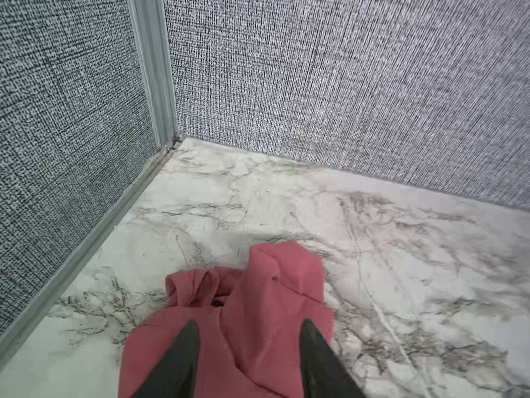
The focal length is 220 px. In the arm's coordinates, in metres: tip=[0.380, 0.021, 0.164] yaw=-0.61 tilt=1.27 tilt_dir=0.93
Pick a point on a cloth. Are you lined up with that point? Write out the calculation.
Cloth: pixel (264, 309)
Spot straight below the gripper: (234, 381)
Error right in the picture ≈ 0.023 m
Error up in the picture ≈ 0.043 m
Picture right, in the arm's axes = (cos(yaw), sin(yaw)) = (cos(-0.61), sin(-0.61)) = (0.820, -0.573)
Picture up, in the arm's axes = (-sin(yaw), cos(yaw)) = (0.573, 0.820)
Move = error right × picture right + error up × picture up = 0.023 × (0.820, -0.573) + 0.043 × (0.573, 0.820) = (0.043, 0.022) m
New position = tip + move = (0.380, 0.021) + (0.043, 0.022) = (0.423, 0.043) m
Length of the move = √(0.043² + 0.022²) = 0.048 m
Lined up (within 0.02 m)? 0.048 ≥ 0.02, so no
